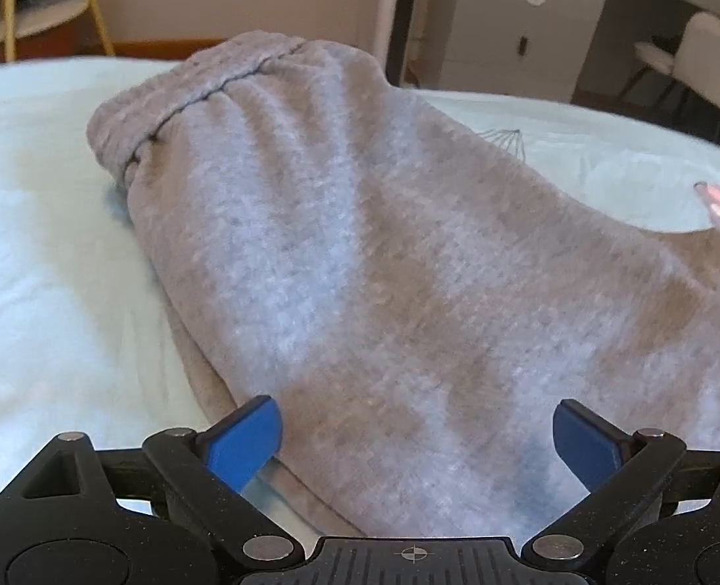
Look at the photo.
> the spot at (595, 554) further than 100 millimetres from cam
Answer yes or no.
No.
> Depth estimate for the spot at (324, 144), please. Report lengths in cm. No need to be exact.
23 centimetres.
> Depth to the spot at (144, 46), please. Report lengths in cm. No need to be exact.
151 centimetres.
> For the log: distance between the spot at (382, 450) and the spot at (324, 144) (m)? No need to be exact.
0.14 metres.
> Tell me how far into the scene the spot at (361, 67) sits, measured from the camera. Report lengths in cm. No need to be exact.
27 centimetres.
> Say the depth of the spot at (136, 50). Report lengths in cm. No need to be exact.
152 centimetres.
